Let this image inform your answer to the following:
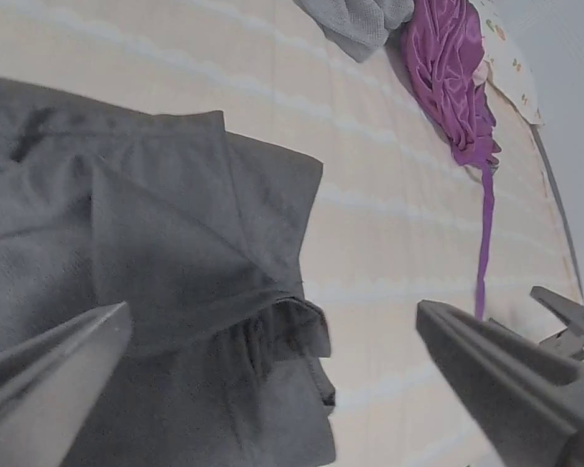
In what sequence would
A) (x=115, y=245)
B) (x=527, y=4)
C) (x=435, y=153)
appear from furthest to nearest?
1. (x=527, y=4)
2. (x=435, y=153)
3. (x=115, y=245)

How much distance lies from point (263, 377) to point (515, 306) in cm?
44.5

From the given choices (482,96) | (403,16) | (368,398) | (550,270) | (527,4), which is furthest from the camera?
(527,4)

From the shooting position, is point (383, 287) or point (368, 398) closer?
point (368, 398)

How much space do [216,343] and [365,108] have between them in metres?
0.269

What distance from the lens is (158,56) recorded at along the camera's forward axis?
0.616 feet

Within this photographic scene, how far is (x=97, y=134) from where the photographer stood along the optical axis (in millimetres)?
143

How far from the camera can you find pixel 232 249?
17.4 centimetres

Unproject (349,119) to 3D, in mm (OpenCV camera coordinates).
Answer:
(57, -108, 297)

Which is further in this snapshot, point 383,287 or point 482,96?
point 482,96

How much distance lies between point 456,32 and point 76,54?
1.395ft

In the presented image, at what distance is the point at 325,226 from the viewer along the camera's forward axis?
0.247 metres

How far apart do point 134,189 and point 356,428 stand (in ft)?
0.711

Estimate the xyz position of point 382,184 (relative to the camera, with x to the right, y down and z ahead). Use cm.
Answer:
(8.7, -4.5, 30.4)

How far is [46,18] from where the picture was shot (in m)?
0.141

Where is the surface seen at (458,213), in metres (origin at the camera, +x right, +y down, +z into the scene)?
(0.212, -0.018, 0.391)

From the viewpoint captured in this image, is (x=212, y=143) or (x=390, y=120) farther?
(x=390, y=120)

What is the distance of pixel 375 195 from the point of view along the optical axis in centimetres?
29.3

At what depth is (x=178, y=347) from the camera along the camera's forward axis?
5.91 inches

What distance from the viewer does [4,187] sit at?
107mm

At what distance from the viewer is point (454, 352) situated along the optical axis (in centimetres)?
8.4

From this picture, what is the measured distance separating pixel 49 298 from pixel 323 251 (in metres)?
0.175

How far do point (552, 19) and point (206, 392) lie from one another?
1441 millimetres
